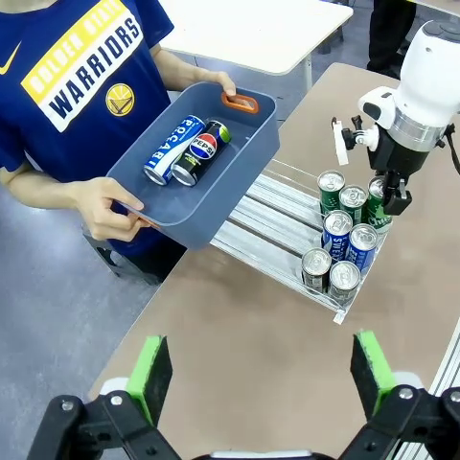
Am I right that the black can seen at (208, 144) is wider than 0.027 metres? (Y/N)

Y

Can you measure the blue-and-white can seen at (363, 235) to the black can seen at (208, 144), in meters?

approx. 0.307 metres

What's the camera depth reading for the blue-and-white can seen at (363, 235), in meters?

approx. 0.577 metres

